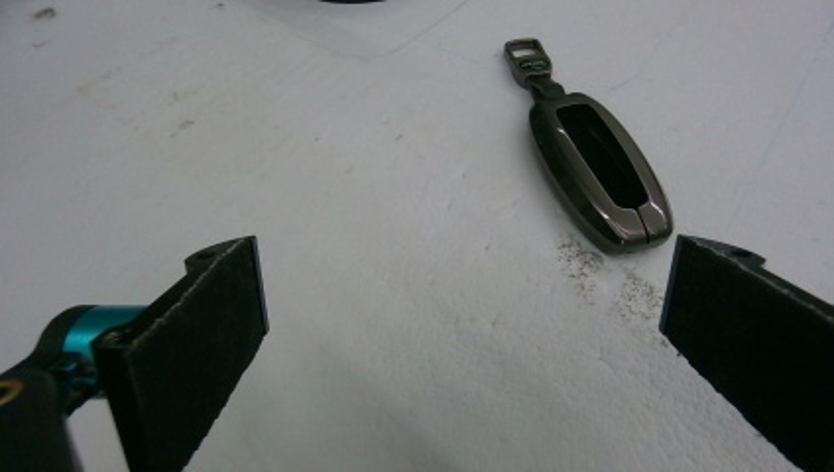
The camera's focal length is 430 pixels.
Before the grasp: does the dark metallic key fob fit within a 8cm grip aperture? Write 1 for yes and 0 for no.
1
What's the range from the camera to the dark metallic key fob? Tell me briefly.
Roughly 17.5cm from the viewpoint.
